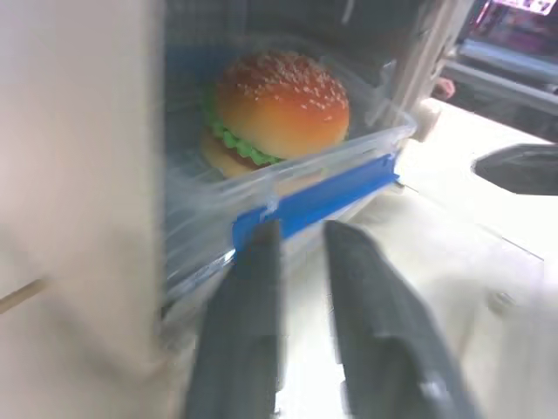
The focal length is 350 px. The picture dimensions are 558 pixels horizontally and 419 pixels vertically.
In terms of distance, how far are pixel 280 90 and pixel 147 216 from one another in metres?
0.120

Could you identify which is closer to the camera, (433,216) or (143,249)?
(143,249)

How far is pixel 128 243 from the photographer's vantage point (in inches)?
3.75

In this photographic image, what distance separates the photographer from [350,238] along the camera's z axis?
0.081 m

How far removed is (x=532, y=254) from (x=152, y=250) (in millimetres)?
332

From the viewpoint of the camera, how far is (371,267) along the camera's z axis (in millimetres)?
72

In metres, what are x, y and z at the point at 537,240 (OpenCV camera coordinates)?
(0.242, 0.028, 0.318)

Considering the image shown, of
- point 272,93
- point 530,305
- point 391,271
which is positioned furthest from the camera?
point 530,305

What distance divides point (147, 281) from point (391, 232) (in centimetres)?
20.8

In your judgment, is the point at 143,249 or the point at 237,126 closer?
the point at 143,249

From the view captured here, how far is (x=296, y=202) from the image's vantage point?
0.474 ft

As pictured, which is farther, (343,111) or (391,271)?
(343,111)

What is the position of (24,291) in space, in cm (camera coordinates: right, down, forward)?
(-11.8, 3.8, 15.7)

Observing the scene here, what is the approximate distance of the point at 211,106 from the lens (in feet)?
0.661

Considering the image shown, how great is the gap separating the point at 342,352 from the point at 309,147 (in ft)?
0.433

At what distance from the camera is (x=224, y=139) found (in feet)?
0.655

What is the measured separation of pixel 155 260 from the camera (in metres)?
0.095

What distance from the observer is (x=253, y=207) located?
122mm

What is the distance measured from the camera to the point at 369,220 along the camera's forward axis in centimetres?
27.6

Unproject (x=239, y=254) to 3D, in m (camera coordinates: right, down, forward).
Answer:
(-0.009, 0.010, 0.079)

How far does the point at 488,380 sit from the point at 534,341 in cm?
5.6

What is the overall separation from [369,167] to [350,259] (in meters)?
0.125

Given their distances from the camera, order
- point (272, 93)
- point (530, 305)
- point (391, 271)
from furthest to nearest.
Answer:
1. point (530, 305)
2. point (272, 93)
3. point (391, 271)
